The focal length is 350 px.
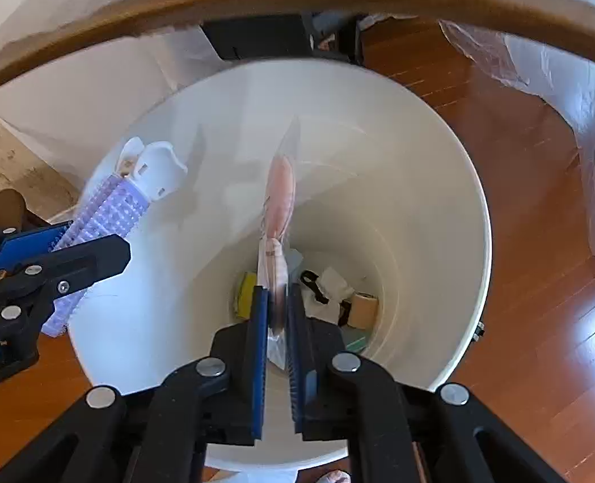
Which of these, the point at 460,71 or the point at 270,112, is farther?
the point at 460,71

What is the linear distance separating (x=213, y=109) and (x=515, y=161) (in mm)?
1002

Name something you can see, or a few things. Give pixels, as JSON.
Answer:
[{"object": "clear sponge packet", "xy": [278, 207]}, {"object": "white bin", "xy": [463, 242]}]

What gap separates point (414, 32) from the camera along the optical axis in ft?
3.935

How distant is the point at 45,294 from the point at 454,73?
1346mm

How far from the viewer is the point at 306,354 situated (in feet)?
0.276

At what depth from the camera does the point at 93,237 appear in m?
0.138

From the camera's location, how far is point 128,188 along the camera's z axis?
15.3cm

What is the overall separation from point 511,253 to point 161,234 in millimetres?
889

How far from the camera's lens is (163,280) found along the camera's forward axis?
1.005 ft

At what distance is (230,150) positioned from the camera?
0.314m

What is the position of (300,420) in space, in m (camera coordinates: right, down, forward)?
(0.001, 0.039, 0.068)

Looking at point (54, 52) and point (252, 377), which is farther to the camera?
point (54, 52)

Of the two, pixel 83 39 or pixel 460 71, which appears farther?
pixel 460 71

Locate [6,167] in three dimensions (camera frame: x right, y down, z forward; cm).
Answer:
(-97.5, -23.1, 85.2)

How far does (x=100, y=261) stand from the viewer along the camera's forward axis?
0.123m

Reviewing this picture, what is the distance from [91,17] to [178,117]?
124 mm

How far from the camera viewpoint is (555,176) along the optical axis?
87.9 cm
